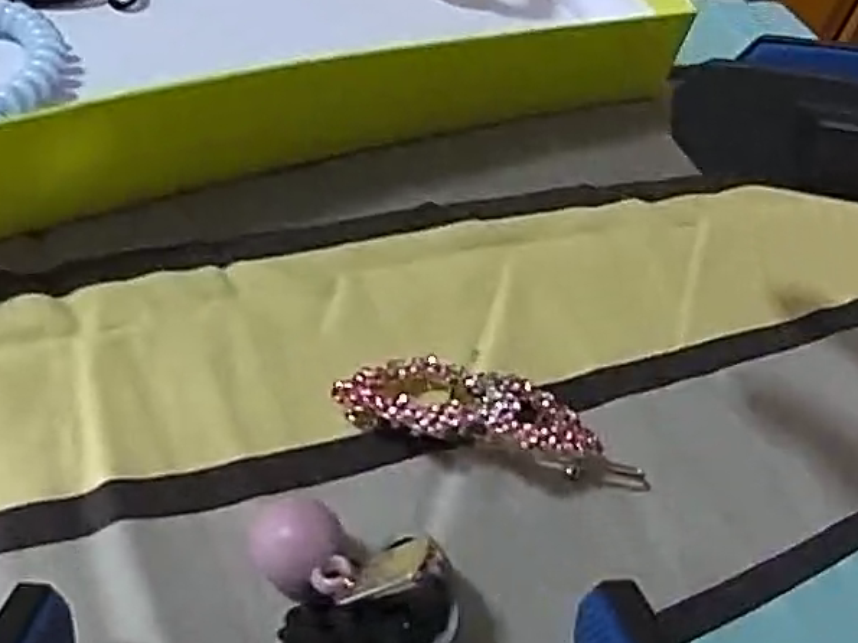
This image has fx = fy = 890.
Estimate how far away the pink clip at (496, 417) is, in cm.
16.9
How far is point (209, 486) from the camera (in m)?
0.15
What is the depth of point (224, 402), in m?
0.16
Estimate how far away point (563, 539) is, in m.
0.16
